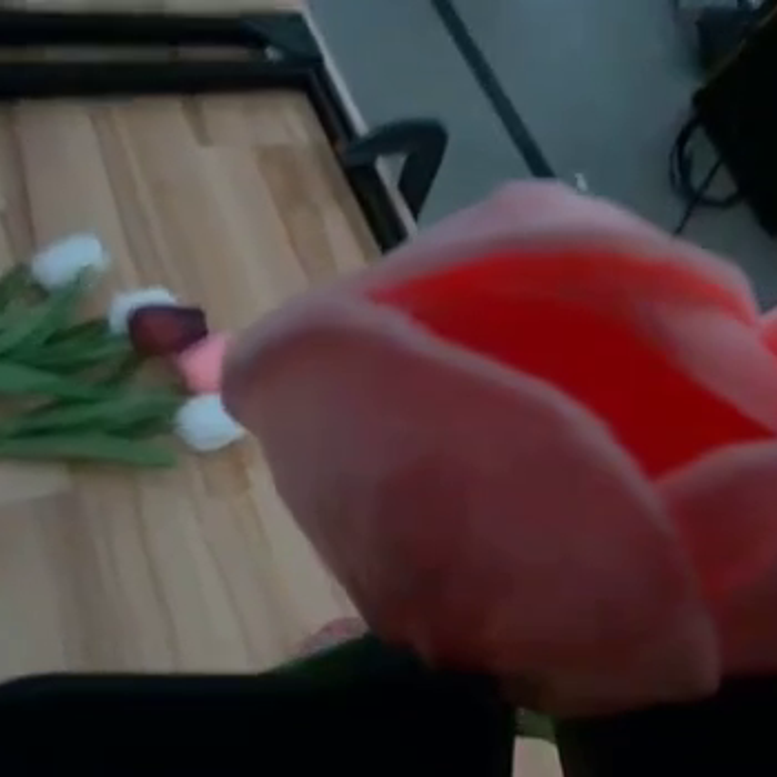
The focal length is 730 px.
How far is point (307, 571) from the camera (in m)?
0.43
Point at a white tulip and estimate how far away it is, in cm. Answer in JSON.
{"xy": [209, 431], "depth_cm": 43.3}
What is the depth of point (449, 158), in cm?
184.1
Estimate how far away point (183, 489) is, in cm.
43.1
